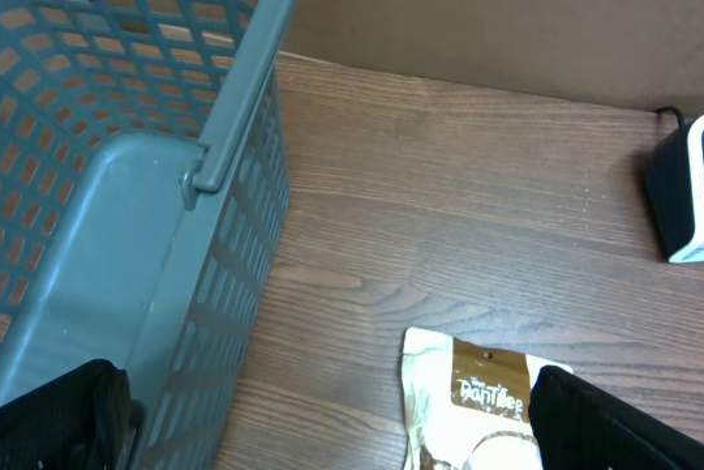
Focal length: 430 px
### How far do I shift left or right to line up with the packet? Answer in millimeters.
right by 126

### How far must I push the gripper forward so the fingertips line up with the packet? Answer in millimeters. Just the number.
205

